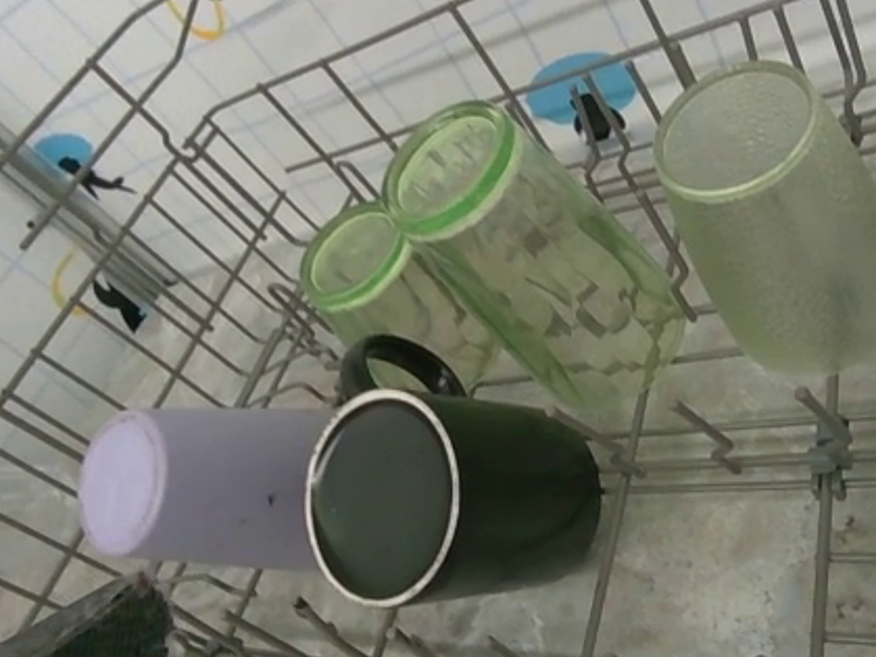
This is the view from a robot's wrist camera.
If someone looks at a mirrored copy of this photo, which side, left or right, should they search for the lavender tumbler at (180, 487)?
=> right
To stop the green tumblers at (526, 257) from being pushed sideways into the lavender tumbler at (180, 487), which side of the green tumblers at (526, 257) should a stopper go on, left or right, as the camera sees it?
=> left
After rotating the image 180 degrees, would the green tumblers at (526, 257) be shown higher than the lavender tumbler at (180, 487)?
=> no
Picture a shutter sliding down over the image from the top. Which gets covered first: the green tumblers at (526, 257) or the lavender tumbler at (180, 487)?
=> the green tumblers
